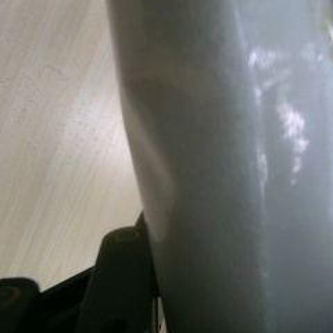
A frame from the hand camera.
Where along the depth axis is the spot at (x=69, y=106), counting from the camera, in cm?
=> The camera is 24.3 cm from the spot at (x=69, y=106).
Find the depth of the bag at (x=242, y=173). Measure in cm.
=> 5.7 cm from the camera.
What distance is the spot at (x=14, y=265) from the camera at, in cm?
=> Somewhere near 24.6 cm.
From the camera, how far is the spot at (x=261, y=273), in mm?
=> Approximately 60 mm.
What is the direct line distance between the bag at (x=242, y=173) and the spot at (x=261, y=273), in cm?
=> approx 2.2 cm
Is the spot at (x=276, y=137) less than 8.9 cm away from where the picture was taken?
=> Yep.
